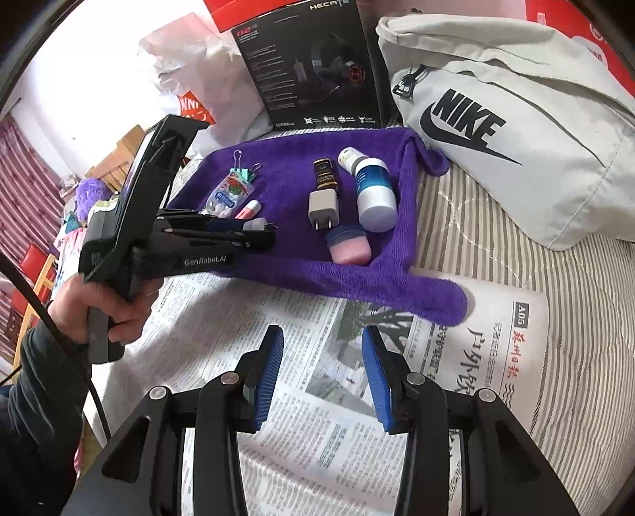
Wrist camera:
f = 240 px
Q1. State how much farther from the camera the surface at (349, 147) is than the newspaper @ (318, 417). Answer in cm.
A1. 11.0 centimeters

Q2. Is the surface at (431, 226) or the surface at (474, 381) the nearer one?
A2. The surface at (474, 381)

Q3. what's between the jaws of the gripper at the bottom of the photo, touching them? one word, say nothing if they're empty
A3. nothing

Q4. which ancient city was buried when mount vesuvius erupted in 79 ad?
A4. pompeii was buried by the eruption, along with nearby towns like herculaneum.

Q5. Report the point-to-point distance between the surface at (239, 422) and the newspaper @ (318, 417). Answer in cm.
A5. 11.2 centimeters

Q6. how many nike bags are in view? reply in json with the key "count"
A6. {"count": 1}

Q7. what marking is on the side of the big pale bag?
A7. a black nike logo with a swoosh

